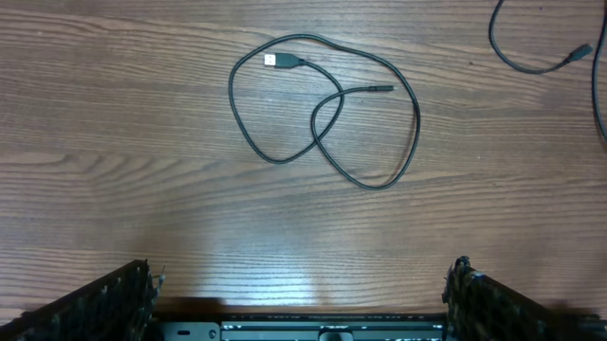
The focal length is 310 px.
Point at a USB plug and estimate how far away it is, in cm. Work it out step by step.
Location: (283, 61)
Endpoints: (264, 60), (303, 60)
Span in the image = 303 − 264 = 39 px
Actual span ≈ 4.8 cm
Distance from the camera = focal length × actual span ÷ span in the image = 310 × 4.8 ÷ 39 = 38.2 cm
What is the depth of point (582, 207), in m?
0.435
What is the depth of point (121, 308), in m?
0.081
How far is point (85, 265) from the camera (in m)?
0.390
